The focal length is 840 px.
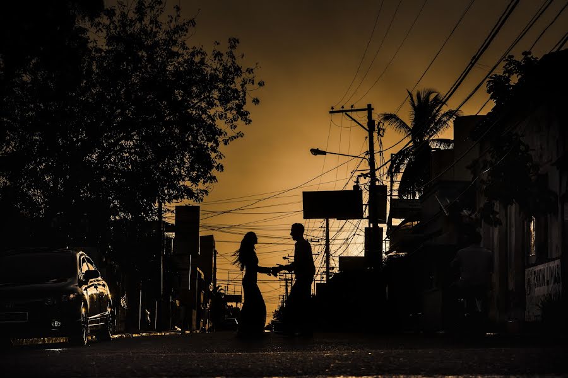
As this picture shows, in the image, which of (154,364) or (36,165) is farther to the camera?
(36,165)

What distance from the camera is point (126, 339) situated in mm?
19031

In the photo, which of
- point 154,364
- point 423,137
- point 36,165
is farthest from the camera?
point 423,137

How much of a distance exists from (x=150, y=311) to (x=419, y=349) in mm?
53692

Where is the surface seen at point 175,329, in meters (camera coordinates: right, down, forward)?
(-6.70, 8.73, 51.72)

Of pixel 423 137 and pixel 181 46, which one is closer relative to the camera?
pixel 181 46

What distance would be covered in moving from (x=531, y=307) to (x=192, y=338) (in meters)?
9.84

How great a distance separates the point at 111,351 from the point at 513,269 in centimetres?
1706

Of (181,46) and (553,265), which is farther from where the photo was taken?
(181,46)

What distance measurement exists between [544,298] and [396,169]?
2481 cm

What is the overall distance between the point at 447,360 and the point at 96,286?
10.7 meters

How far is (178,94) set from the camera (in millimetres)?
25594

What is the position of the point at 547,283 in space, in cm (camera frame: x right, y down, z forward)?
(662, 239, 2100)

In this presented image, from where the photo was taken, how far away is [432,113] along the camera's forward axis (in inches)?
1871

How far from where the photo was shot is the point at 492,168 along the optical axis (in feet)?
68.0

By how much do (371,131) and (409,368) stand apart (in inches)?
1352

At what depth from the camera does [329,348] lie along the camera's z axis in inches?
415

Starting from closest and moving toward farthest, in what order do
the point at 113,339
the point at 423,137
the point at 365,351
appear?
the point at 365,351 < the point at 113,339 < the point at 423,137

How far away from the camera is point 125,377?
6180 millimetres

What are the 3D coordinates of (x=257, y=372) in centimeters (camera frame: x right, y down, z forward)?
(-21, 145, 661)

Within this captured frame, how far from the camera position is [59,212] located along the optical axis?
23.5m

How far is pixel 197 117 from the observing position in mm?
25719

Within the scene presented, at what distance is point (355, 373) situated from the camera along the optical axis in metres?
6.23
